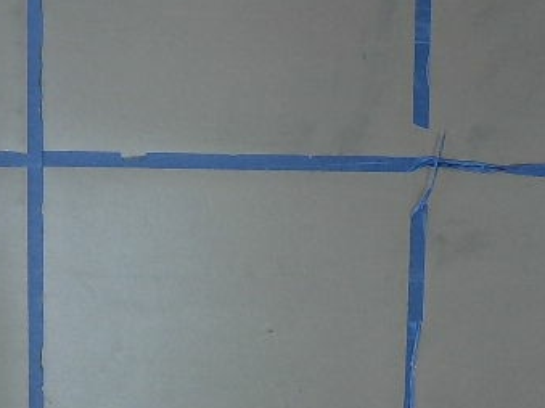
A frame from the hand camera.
- what depth is the surface at (119, 126) at
- around 18.9 in
- What distance is the surface at (119, 370) from the camera at?
- around 19.6 in
- depth from camera for the surface at (98, 90)
- around 18.8 in
- What's the depth of the surface at (515, 63) in this frame?
- around 17.9 in
- Give me the depth of the surface at (261, 4).
- around 18.2 in
